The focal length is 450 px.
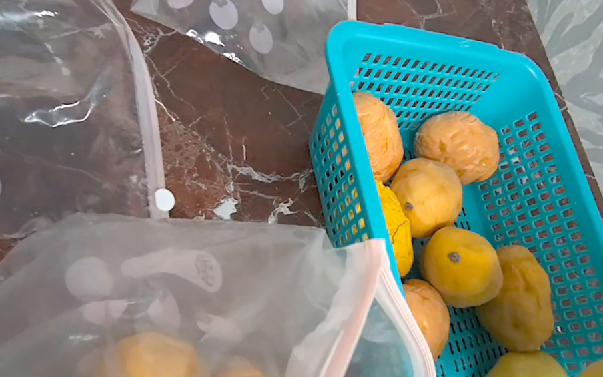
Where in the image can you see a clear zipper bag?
(155, 295)

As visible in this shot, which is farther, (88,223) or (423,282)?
(423,282)

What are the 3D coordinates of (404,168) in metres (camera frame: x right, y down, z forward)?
(0.091, -0.015, 0.394)

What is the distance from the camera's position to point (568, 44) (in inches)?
29.18

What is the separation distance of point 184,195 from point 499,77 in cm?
31.8

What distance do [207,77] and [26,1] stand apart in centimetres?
13.5

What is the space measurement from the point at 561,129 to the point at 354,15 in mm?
242

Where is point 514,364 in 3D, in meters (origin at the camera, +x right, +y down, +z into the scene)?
(0.184, 0.143, 0.376)

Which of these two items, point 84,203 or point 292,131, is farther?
point 292,131

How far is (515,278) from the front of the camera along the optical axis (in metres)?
0.39

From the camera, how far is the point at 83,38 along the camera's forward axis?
338 millimetres

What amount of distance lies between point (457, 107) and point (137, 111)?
307 millimetres

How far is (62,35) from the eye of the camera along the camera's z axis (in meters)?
0.33

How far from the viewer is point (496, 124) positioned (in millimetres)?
473

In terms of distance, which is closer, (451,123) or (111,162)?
(111,162)

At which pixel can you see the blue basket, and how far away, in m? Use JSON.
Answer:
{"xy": [432, 50], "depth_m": 0.382}

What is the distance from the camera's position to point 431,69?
400 millimetres

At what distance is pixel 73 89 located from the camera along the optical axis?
12.63 inches

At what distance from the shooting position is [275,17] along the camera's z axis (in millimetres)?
423
